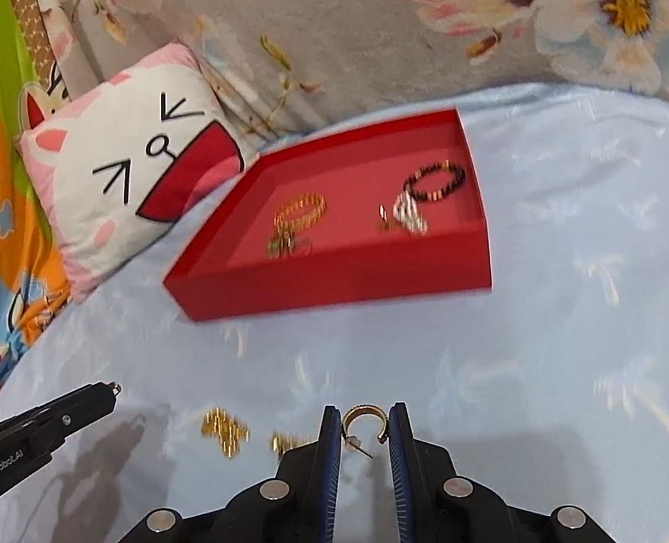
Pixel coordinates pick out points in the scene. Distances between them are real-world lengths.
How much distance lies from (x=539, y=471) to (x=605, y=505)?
0.115ft

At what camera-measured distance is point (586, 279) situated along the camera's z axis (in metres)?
0.193

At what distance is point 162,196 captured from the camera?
493 millimetres

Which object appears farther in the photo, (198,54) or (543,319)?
(198,54)

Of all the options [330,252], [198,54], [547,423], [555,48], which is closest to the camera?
[547,423]

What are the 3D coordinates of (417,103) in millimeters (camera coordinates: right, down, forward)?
(114, -246, 490)

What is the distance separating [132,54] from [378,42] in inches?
19.33

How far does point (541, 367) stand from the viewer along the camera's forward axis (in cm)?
16.1

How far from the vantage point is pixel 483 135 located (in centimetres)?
36.8

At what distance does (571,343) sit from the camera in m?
0.164

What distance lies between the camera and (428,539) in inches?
2.31

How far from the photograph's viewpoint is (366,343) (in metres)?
0.218

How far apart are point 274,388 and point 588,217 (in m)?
0.258

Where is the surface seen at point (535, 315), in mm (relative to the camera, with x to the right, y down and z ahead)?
(114, 22, 188)

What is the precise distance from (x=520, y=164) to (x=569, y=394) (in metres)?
0.249

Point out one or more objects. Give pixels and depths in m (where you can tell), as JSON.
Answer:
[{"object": "gold bracelet", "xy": [301, 211]}, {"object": "red tray", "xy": [339, 290], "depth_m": 0.241}, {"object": "dark bead bracelet", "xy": [436, 181]}]

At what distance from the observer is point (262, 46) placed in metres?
0.486

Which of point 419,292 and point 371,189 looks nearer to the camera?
point 419,292
